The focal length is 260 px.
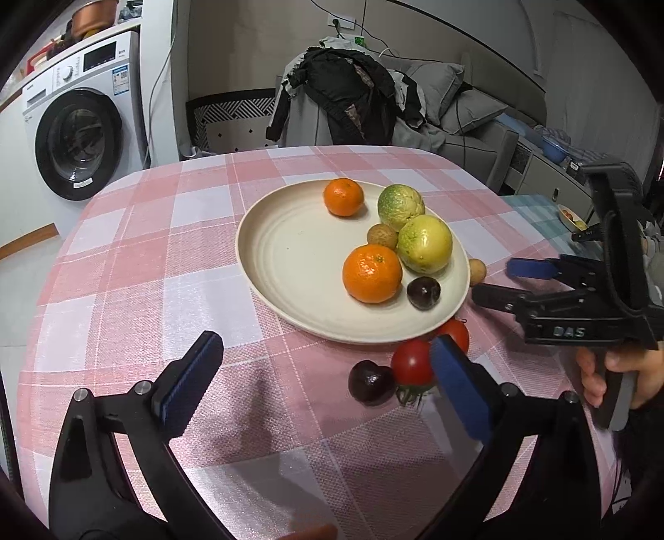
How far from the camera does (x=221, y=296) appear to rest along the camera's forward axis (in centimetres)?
18.2

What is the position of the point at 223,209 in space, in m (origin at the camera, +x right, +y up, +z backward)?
(-0.113, 0.057, -0.265)

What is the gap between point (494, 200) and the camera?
0.37 m

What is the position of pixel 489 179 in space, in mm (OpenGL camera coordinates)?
(1047, 518, -1329)

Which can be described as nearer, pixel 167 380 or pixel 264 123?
pixel 167 380

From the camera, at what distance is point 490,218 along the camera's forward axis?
0.32 metres

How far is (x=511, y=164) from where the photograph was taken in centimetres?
131.8

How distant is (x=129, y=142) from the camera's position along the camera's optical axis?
0.69 meters

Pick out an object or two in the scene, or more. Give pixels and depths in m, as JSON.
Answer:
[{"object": "plate", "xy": [291, 258], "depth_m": 0.214}, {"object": "pink checked tablecloth", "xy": [166, 249], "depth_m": 0.211}]

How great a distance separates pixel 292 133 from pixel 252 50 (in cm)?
65.2

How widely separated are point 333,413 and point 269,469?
50mm

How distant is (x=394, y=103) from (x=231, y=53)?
3.134ft

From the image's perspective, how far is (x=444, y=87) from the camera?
3.371ft

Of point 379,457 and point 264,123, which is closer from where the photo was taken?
point 379,457

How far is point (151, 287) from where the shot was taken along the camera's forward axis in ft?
0.58

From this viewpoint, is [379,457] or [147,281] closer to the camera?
[379,457]

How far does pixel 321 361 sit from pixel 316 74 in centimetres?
88.7

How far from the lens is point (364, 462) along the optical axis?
10.8 cm
